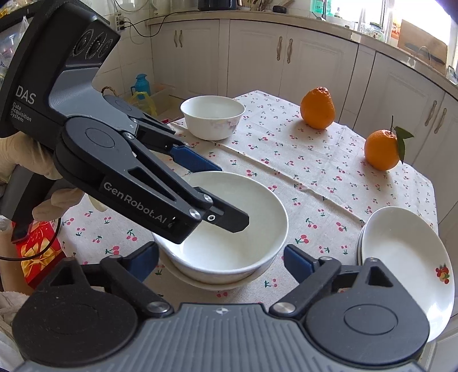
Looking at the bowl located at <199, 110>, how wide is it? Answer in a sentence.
I'd estimate 90 mm.
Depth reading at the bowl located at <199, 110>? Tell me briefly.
383 mm, roughly.
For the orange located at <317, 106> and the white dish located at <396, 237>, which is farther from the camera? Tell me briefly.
The orange.
